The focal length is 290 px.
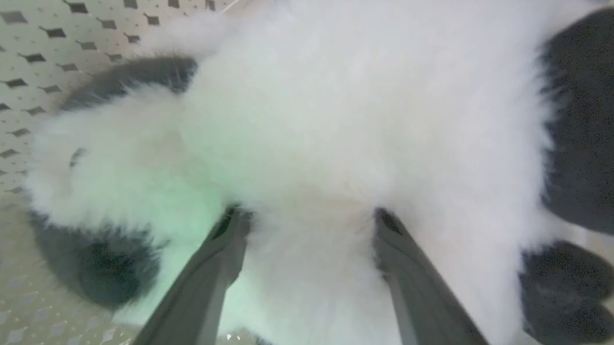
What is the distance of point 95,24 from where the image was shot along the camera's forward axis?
11.3 centimetres

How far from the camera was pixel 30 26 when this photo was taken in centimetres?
9.5

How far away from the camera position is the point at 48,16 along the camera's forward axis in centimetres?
9.7

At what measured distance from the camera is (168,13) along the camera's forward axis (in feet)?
0.438

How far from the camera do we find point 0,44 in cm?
9.2

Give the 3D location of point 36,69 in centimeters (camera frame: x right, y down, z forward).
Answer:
(-11.1, -4.3, 11.1)

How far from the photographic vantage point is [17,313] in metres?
0.133

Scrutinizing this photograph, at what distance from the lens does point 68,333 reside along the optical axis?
147 millimetres

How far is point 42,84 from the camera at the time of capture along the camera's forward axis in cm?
11.9

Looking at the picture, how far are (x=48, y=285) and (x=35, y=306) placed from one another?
1.3cm

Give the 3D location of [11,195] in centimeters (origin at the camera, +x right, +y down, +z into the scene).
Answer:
(-16.2, 1.3, 14.7)

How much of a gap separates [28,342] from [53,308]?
1.9cm

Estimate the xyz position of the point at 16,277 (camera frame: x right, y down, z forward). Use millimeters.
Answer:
(-153, 55, 139)

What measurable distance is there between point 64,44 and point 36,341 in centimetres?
14.5

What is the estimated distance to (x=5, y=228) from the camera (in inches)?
5.56
